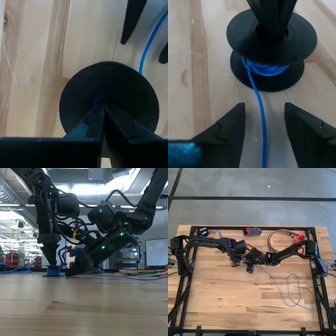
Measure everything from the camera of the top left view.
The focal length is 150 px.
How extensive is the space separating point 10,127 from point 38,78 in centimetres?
5.7

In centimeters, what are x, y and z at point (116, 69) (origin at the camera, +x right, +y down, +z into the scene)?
(2.4, -1.1, 11.2)

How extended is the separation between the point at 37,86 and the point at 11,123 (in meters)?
0.047

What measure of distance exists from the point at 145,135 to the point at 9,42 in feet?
0.434

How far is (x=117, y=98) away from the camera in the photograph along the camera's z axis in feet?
0.366

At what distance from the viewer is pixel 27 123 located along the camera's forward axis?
14.4 cm

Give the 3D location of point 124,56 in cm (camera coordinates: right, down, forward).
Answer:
(3.3, -2.3, 12.3)

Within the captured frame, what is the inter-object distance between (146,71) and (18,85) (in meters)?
0.113

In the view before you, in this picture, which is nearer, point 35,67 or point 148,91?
point 148,91

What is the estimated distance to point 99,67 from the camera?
11.4 centimetres

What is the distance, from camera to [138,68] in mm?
123

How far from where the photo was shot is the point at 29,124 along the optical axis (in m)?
0.144

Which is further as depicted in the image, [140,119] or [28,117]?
[28,117]

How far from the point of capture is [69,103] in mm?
119

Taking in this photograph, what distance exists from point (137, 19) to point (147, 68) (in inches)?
1.56

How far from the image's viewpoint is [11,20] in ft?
0.436

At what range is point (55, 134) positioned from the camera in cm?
14.2

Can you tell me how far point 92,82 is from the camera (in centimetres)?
11.3

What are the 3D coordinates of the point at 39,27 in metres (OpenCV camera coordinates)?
(-0.038, -0.048, 0.130)

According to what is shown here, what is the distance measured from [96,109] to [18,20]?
0.104 m
